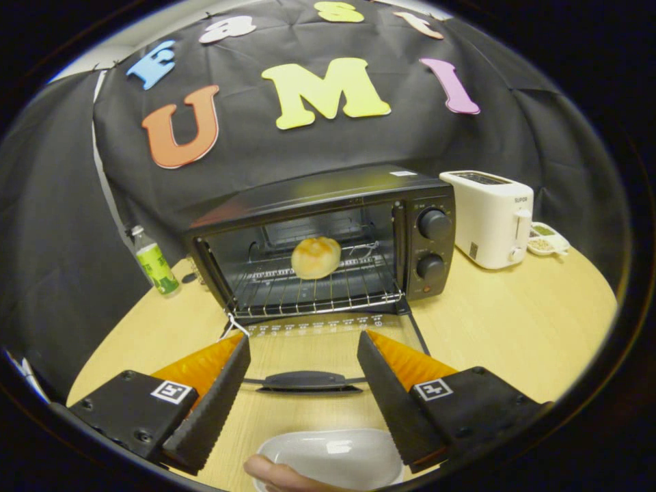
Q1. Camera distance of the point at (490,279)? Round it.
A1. about 0.32 m

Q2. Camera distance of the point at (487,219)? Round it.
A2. about 0.29 m

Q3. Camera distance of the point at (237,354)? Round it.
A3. about 0.11 m

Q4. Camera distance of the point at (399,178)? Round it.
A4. about 0.26 m

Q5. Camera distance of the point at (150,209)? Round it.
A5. about 0.58 m

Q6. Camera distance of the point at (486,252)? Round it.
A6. about 0.32 m

